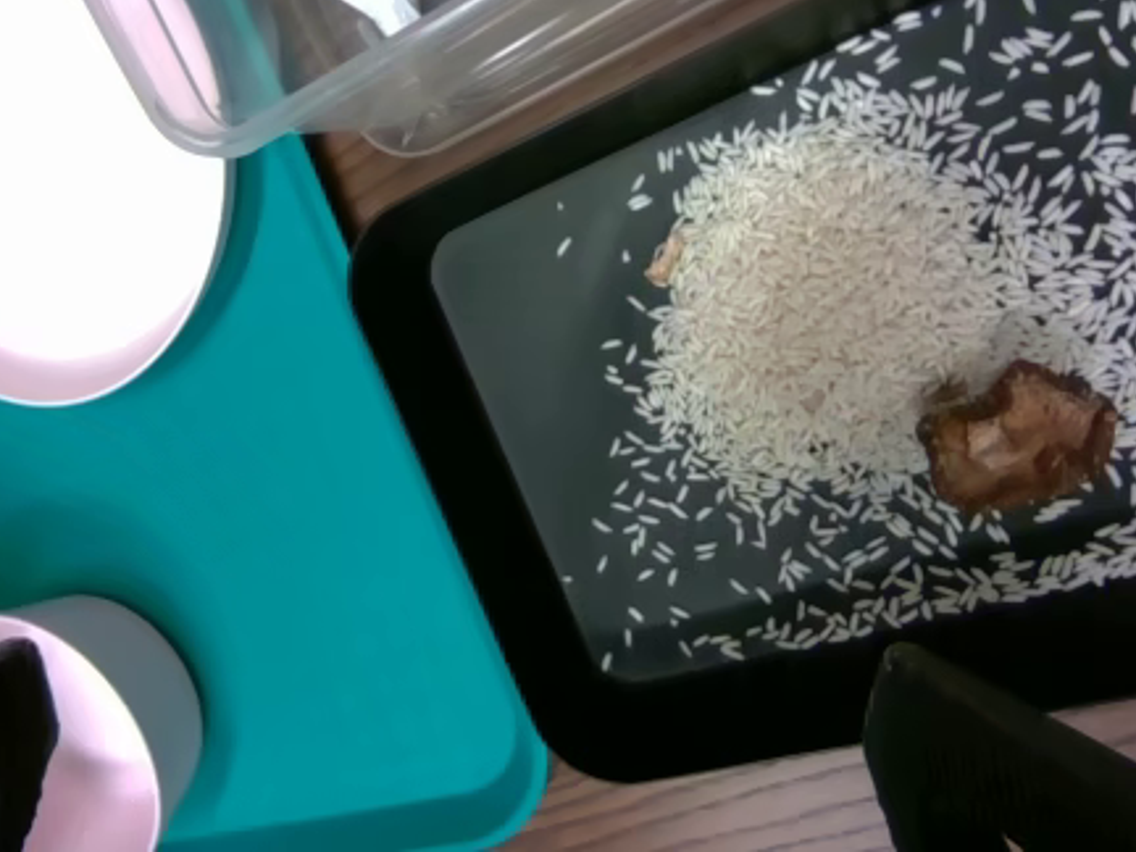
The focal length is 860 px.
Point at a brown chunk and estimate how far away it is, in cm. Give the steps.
Position in the image: (1016, 443)
Opposite edges: (995, 382), (1047, 497)
Span in pixels = √((1047 - 995)² + (497 - 382)²) = 126 px
True span ≈ 3.2 cm
Depth = focal length × true span / span in pixels = 860 × 3.2 / 126 = 21.8 cm
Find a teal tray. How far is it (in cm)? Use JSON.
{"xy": [214, 498], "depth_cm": 33.6}
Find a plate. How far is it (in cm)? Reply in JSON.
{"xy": [32, 216], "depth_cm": 33.1}
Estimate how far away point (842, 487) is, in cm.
25.5
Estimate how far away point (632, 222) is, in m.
0.260
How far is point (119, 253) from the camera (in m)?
0.322
